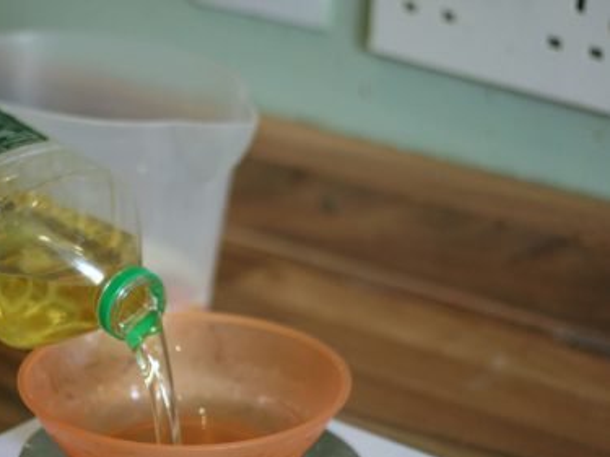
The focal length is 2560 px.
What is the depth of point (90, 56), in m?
1.373
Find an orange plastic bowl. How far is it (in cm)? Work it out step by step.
Pixel: (217, 409)
Endpoints: (38, 415), (347, 396)
Size in the image = √((347 − 38)² + (415 − 396)²) = 310 px
Physical size ≈ 14.0 cm
Depth = focal length × physical size / size in the image = 2560 × 14.0 / 310 = 115.6 cm
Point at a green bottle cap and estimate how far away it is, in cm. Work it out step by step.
Pixel: (143, 311)
Endpoints: (124, 340), (140, 267)
Size in the image = √((140 − 124)² + (340 − 267)²) = 75 px
Physical size ≈ 3.2 cm
Depth = focal length × physical size / size in the image = 2560 × 3.2 / 75 = 109.2 cm
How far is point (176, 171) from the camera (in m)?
1.280
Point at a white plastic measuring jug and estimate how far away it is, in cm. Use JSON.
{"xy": [127, 129], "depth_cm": 125.3}
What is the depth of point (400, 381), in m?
1.273
